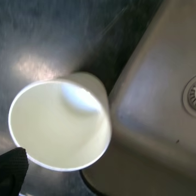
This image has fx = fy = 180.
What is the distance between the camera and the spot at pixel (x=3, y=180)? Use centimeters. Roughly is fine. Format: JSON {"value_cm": 8}
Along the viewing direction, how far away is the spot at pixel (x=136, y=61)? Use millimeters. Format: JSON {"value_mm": 186}
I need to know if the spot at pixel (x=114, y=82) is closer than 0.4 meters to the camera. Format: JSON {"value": true}
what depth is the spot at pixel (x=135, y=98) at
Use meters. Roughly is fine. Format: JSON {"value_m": 0.20}
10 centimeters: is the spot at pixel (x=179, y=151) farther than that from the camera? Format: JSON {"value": true}
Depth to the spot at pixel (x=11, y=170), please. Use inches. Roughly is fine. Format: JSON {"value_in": 3}
